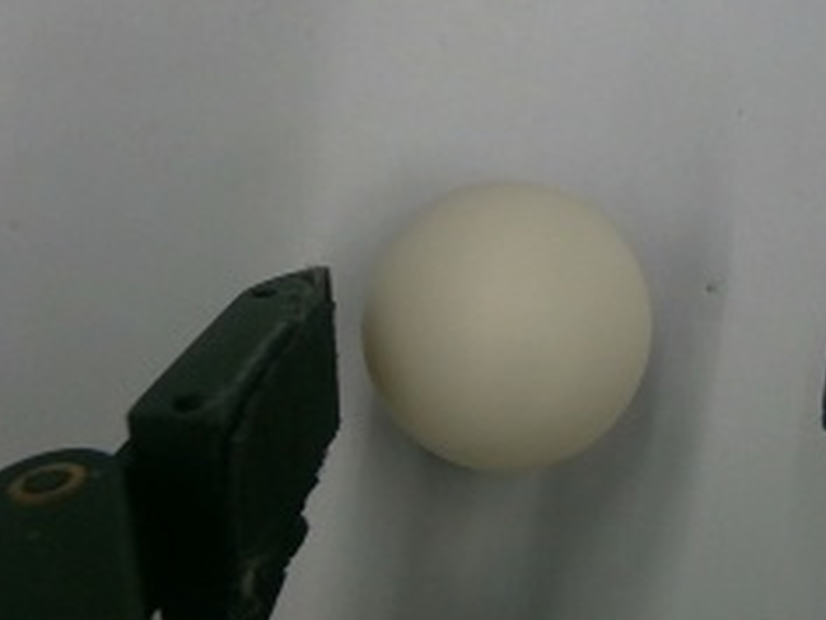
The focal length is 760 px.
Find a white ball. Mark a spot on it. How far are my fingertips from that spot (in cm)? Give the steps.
Where the fingertips would meet: at (583, 320), depth: about 11.4 cm
White ball: at (509, 310), depth: about 9.3 cm
Forward = object depth - fingertip depth = 9.3 - 11.4 = -2.1 cm
Right of the fingertips: about -1.1 cm
Down from the fingertips: about -0.3 cm
Straight-line distance = sqrt(forward^2 + right^2 + down^2) = sqrt((-2.1)^2 + (-1.1)^2 + (-0.3)^2) = 2.4 cm
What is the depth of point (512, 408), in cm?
9.5
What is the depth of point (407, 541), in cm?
13.0
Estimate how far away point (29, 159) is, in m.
0.129
